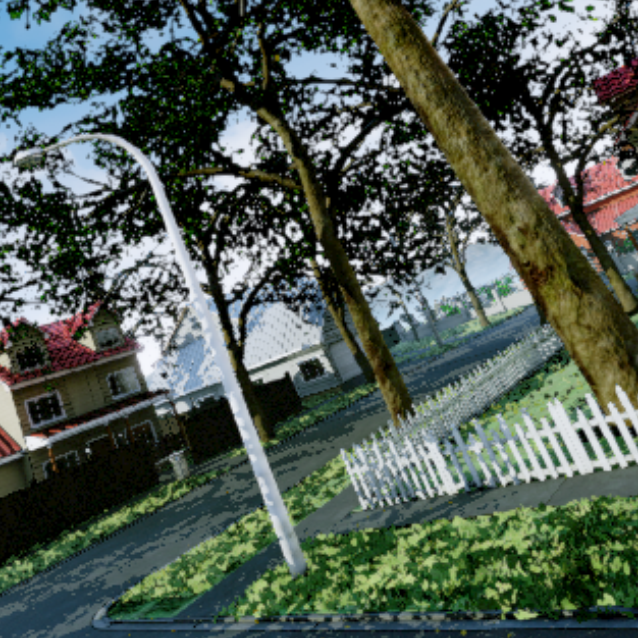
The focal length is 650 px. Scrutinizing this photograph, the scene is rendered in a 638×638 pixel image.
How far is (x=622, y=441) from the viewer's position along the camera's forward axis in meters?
12.5

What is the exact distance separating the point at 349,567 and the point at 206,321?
442 centimetres

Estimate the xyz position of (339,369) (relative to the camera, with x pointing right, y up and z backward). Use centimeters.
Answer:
(88, -281, -4271)

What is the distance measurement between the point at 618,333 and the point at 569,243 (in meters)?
1.64

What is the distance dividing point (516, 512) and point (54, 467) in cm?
2374

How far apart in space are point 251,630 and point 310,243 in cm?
1722

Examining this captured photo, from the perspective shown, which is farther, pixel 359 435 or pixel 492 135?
pixel 359 435

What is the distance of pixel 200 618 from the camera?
11.4 meters

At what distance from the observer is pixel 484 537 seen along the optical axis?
34.8 ft

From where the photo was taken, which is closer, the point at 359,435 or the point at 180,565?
the point at 180,565

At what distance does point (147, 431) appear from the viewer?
3607cm

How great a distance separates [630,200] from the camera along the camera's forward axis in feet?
216

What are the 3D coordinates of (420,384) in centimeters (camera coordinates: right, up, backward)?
(426, -262, -3213)

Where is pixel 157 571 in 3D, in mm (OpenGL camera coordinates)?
(-3641, -5375, -15037)

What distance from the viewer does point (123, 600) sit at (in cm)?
1395

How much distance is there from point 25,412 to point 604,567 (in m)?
28.1

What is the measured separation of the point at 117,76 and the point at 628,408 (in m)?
19.0

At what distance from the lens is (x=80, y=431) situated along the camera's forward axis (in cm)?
3062

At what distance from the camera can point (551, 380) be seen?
19465 mm

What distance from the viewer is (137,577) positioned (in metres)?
15.4

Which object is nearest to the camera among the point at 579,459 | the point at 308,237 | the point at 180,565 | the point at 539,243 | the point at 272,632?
the point at 272,632

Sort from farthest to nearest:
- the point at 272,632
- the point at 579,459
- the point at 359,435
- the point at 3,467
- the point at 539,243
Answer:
1. the point at 3,467
2. the point at 359,435
3. the point at 539,243
4. the point at 579,459
5. the point at 272,632

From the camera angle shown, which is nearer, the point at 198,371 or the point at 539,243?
the point at 539,243
